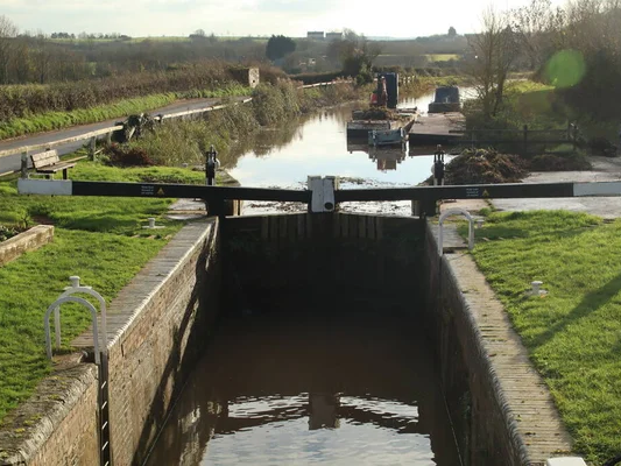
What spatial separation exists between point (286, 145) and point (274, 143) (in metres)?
0.47

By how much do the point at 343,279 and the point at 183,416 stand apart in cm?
543

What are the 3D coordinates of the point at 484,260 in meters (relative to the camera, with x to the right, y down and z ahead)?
(2.15, 0.34, 11.97)

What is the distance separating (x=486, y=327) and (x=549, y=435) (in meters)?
2.61

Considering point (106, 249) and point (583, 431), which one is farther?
point (106, 249)

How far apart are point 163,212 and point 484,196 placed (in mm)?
5128

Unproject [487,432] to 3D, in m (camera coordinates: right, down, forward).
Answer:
(1.47, 1.66, 8.03)

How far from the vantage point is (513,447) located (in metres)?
6.68

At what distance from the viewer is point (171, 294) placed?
11.3 m

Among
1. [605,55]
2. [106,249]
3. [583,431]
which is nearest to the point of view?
[583,431]

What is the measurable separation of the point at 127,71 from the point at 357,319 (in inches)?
1500

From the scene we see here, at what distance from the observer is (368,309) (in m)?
15.5

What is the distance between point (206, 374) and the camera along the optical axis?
12.5 m

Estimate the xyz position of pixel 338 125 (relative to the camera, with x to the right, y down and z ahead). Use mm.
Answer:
(1358, -5237, 46856)

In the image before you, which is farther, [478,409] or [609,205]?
[609,205]

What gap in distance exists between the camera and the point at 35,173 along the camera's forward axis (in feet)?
57.4

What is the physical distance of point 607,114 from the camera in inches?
1260

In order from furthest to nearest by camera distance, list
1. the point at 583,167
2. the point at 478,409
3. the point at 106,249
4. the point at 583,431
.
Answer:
the point at 583,167
the point at 106,249
the point at 478,409
the point at 583,431

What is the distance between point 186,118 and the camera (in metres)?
31.5

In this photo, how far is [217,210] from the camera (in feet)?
50.3

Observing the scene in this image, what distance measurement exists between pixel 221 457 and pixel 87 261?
315 cm

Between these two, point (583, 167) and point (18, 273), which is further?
point (583, 167)

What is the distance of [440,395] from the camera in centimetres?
1162
